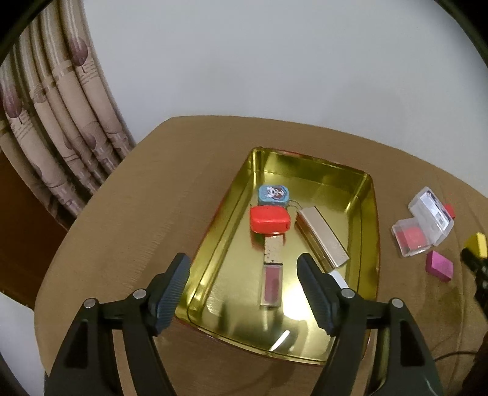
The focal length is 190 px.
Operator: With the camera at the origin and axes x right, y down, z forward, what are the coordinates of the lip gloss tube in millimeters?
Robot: (30, 68, 178)
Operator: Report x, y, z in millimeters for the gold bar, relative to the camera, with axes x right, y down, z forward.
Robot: (93, 37, 196)
